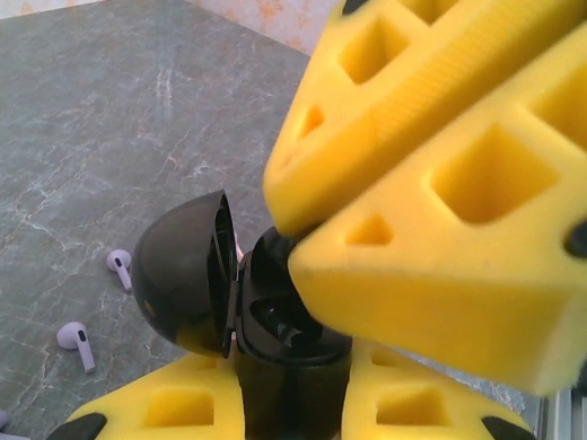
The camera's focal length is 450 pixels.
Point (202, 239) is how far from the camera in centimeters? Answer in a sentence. I'd say 7.2 centimeters.
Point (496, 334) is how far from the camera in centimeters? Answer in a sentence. I'd say 5.2 centimeters.
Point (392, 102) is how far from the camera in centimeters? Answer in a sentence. I'd say 6.3 centimeters.
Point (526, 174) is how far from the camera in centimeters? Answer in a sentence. I'd say 4.9 centimeters.
